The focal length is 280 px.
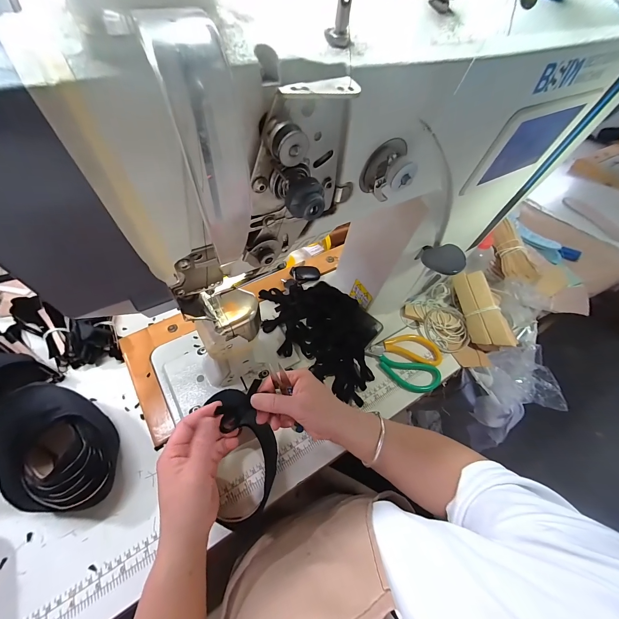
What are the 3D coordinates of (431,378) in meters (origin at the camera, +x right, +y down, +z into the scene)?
(0.208, 0.118, 0.480)

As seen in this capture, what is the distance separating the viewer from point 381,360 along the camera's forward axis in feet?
1.606

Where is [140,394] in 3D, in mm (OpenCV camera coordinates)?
(-259, 131, 430)

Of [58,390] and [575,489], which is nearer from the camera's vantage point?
[58,390]

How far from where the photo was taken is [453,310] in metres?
0.532

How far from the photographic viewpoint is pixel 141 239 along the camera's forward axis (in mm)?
149

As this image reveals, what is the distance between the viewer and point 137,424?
0.415 meters

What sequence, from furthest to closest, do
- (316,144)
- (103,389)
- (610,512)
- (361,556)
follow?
(610,512) > (103,389) > (361,556) > (316,144)

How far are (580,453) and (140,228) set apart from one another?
176.5cm

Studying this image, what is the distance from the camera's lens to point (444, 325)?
20.50 inches

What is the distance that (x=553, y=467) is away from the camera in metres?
1.211

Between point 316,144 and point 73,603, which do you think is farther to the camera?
point 73,603

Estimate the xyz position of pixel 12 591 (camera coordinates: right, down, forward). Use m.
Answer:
(-0.326, 0.309, 0.308)

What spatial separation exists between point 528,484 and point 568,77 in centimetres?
38.3

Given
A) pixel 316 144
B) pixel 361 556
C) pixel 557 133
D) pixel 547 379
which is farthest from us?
pixel 547 379

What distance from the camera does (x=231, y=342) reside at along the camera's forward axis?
1.096 ft

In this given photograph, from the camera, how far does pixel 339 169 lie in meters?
0.184

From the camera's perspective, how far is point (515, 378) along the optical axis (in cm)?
55.0

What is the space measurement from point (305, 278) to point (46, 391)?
427 mm

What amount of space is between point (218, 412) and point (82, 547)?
232mm

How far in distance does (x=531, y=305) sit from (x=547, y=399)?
0.176m

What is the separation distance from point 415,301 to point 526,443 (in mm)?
1200

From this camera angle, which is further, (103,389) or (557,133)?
(103,389)
